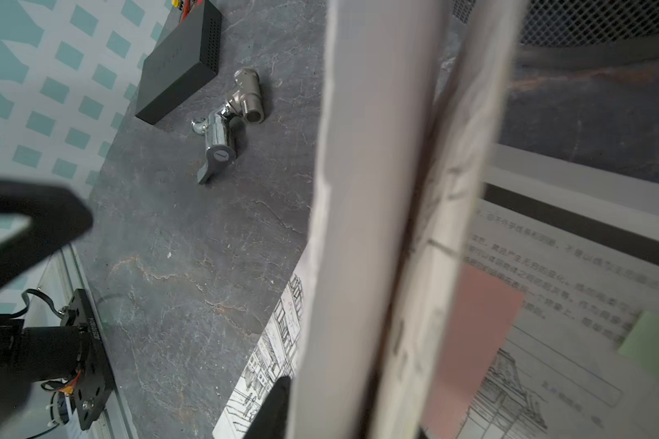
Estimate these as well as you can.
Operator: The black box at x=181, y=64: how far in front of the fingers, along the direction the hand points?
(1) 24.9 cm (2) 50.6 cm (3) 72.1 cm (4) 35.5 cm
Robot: 4
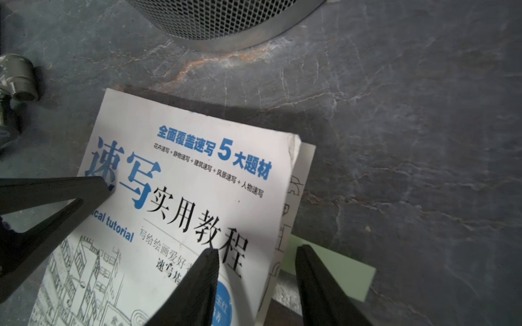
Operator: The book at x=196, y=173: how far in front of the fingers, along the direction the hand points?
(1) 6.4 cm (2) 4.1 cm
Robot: 2
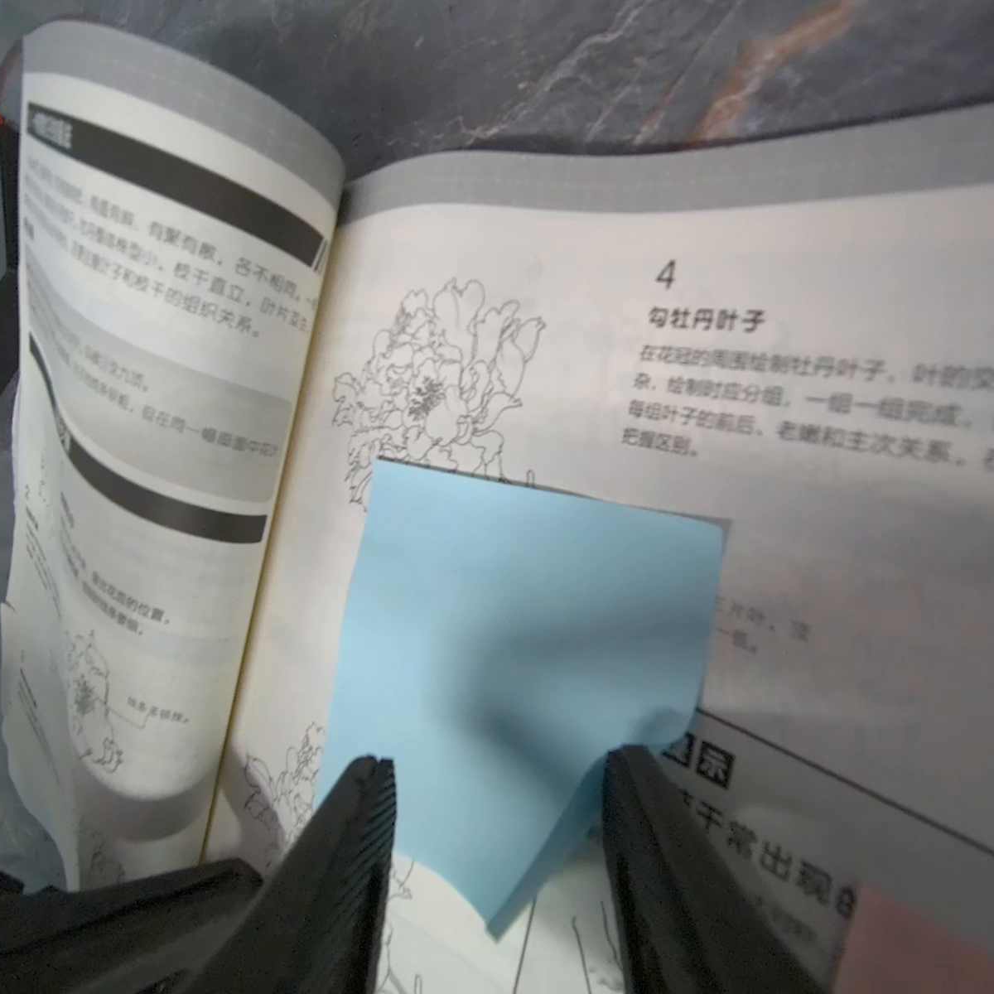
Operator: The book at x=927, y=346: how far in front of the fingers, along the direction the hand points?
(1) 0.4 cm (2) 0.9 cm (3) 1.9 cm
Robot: 3
